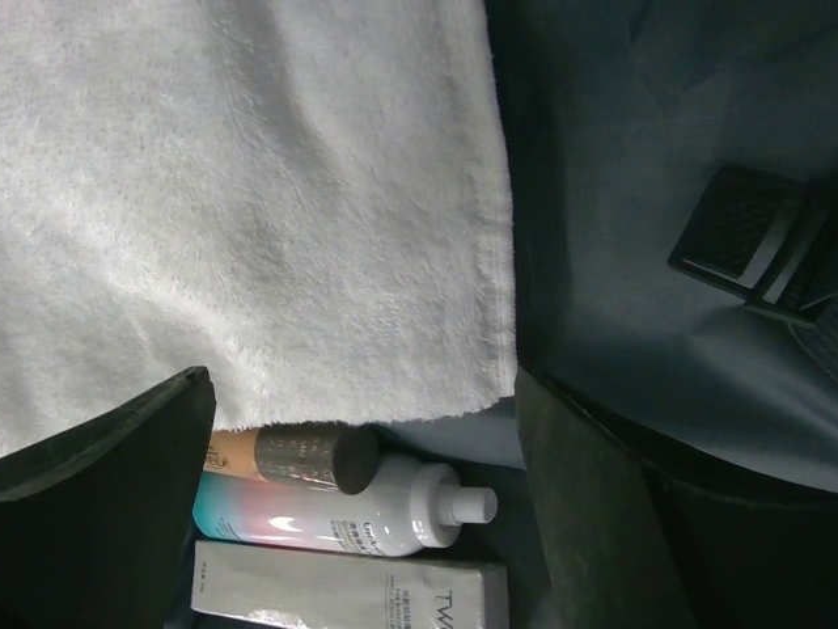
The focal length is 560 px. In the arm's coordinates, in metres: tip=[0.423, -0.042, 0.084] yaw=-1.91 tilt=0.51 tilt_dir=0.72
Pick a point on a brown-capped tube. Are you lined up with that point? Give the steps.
Brown-capped tube: pixel (292, 454)
Where the gripper would land: (412, 285)
Error right in the image ≈ -0.041 m
Error up in the image ≈ -0.083 m
Image right, in the arm's axes = (cos(yaw), sin(yaw)) = (cos(-1.91), sin(-1.91)) = (-0.333, -0.943)
Image up, in the arm's axes = (-sin(yaw), cos(yaw)) = (0.943, -0.333)
Move = error right × image right + error up × image up = -0.041 × (-0.333, -0.943) + (-0.083) × (0.943, -0.333) = (-0.065, 0.066) m
Target = tip + move = (0.423, -0.042) + (-0.065, 0.066) = (0.358, 0.024) m
Distance to move = √((-0.065)² + 0.066²) = 0.093 m
Lined up (within 0.02 m)? 0.093 ≥ 0.02, so no
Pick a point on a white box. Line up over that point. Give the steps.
White box: pixel (350, 591)
Where the gripper would land: (412, 285)
Error right in the image ≈ -0.007 m
Error up in the image ≈ -0.136 m
Image right, in the arm's axes = (cos(yaw), sin(yaw)) = (cos(-1.91), sin(-1.91)) = (-0.333, -0.943)
Image up, in the arm's axes = (-sin(yaw), cos(yaw)) = (0.943, -0.333)
Move = error right × image right + error up × image up = -0.007 × (-0.333, -0.943) + (-0.136) × (0.943, -0.333) = (-0.126, 0.052) m
Target = tip + move = (0.423, -0.042) + (-0.126, 0.052) = (0.297, 0.010) m
Distance to move = √((-0.126)² + 0.052²) = 0.136 m
Lined up before the move (within 0.02 m)? 0.136 ≥ 0.02, so no
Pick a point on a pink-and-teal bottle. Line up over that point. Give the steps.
Pink-and-teal bottle: pixel (337, 515)
Where the gripper would land: (412, 285)
Error right in the image ≈ -0.020 m
Error up in the image ≈ -0.110 m
Image right, in the arm's axes = (cos(yaw), sin(yaw)) = (cos(-1.91), sin(-1.91)) = (-0.333, -0.943)
Image up, in the arm's axes = (-sin(yaw), cos(yaw)) = (0.943, -0.333)
Move = error right × image right + error up × image up = -0.020 × (-0.333, -0.943) + (-0.110) × (0.943, -0.333) = (-0.097, 0.055) m
Target = tip + move = (0.423, -0.042) + (-0.097, 0.055) = (0.326, 0.013) m
Distance to move = √((-0.097)² + 0.055²) = 0.112 m
Lined up before the move (within 0.02 m)? 0.112 ≥ 0.02, so no
